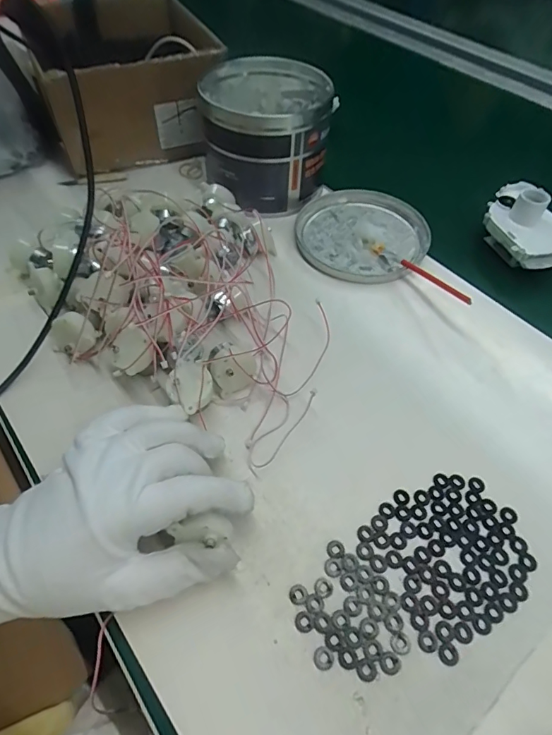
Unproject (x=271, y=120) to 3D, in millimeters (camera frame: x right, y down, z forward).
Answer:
(-4, -218, 399)

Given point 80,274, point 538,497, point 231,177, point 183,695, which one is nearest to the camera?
point 183,695

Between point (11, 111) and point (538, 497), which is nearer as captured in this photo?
point (538, 497)

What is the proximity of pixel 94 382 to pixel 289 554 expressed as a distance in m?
0.19

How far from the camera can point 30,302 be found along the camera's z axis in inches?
15.05

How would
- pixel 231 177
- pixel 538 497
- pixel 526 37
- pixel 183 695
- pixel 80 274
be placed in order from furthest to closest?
pixel 526 37 > pixel 231 177 > pixel 80 274 > pixel 538 497 > pixel 183 695

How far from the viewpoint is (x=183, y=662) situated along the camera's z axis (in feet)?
0.77

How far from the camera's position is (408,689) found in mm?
233

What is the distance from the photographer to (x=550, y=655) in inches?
9.62

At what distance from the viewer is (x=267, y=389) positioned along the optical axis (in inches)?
13.42

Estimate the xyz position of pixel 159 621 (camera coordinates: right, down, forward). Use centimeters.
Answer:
(-6.4, 13.9, 24.7)

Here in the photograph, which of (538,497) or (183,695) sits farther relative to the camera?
(538,497)

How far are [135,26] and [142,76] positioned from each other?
0.20 meters

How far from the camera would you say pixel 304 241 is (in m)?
0.45

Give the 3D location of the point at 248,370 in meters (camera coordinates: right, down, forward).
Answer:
(-0.021, 0.002, 0.335)

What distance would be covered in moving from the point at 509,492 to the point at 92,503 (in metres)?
0.26

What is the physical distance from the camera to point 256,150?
422 mm

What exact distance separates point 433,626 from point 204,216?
0.38 m

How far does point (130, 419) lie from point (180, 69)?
15.25 inches

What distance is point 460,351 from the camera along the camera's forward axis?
0.37 metres

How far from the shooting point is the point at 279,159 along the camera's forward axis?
16.77 inches

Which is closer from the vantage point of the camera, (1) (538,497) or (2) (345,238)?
(1) (538,497)

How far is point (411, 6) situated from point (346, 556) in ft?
5.50
